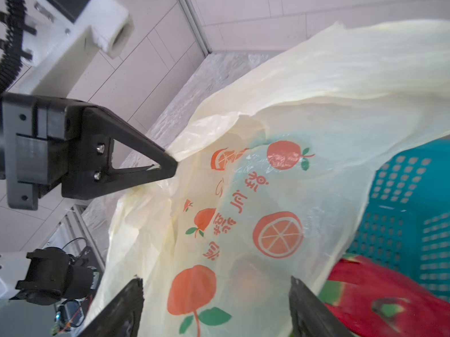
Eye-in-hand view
Suppose you drive the end effector forward by 0.08 m. Would you still come up short of the basket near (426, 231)? (Y/N) Answer: Y
How much do the fingers need to go left or right to get in line with the basket? Answer: right 0.264 m
